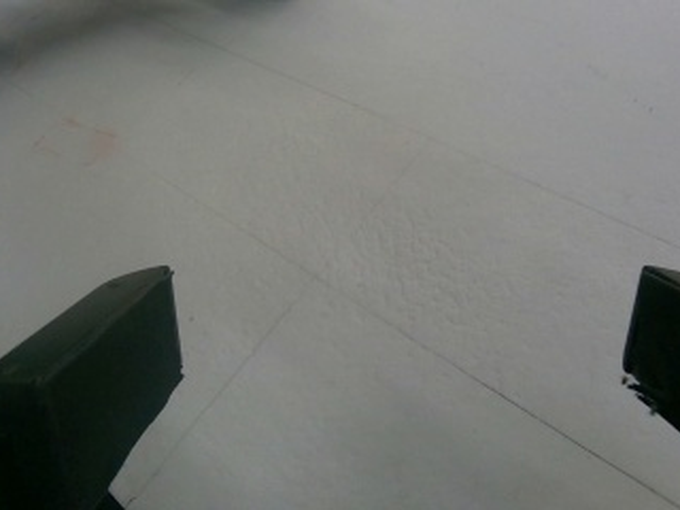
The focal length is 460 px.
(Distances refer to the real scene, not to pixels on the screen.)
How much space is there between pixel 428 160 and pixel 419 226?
0.039 metres

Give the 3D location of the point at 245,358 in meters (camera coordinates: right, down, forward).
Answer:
(-0.038, 0.042, 0.188)

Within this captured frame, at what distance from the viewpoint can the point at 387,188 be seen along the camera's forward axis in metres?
0.220

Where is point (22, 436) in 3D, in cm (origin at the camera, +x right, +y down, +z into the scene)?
(-3.9, 2.2, 5.8)

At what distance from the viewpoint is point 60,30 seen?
32.3 cm

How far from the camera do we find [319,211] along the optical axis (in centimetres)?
21.9

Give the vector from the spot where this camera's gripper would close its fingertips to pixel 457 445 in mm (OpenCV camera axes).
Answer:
(28, 61, 49)

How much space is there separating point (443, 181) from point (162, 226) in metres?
0.137

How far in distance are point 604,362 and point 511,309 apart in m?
0.038

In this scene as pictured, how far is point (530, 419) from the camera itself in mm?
162

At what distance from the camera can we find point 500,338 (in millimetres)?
177

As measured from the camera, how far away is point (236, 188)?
233mm

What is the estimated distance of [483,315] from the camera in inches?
7.20

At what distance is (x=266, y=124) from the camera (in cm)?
25.2

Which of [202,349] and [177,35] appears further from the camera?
[177,35]

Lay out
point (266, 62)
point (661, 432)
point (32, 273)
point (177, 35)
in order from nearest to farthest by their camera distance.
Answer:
point (661, 432) < point (32, 273) < point (266, 62) < point (177, 35)

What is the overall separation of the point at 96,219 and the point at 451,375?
18.6 cm

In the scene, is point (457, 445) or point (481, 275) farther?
point (481, 275)

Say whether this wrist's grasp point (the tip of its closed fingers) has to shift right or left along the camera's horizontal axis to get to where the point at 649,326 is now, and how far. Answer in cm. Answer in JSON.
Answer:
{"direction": "right", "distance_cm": 4.5}

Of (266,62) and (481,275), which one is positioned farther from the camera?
(266,62)

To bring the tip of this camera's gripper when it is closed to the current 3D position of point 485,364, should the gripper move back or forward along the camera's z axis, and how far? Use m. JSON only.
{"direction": "forward", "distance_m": 0.061}

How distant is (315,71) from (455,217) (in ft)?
0.419

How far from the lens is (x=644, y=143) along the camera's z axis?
0.698 feet

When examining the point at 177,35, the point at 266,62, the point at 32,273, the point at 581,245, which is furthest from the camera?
the point at 177,35

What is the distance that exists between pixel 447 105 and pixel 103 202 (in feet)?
0.608

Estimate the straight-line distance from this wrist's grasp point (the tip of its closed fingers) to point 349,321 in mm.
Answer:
81

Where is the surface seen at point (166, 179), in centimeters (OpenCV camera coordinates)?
(-8.9, -3.9, 24.2)
